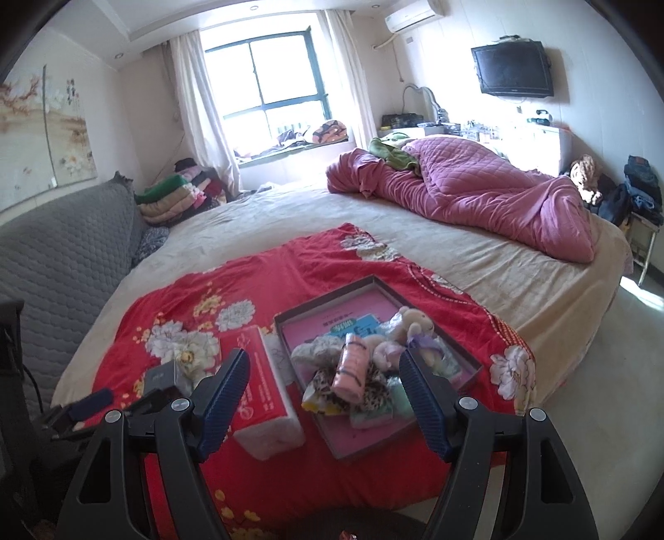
From where this photo was taken, how far away is the white lacy cloth at [317, 351], in meters? Just the number.
0.334
Give the 3D distance separating the red flowered blanket at [290, 270] and the shallow dark-rimmed box lid at [290, 317]. In meters, please. Just the number.
0.226
Of the red tissue pack at [259, 386] and the dark blue carton at [163, 378], which is a longer way from the camera?
dark blue carton
Which of the pink quilt at [477, 195] or the mint pouch at [380, 409] is the shorter distance from the camera?
mint pouch
Depth of the pink rolled cloth at [353, 370] from the viewer, in meters? Just the number.
0.283
Identify the one closer to the camera: the surface at [150, 154] or the red flowered blanket at [290, 270].
red flowered blanket at [290, 270]
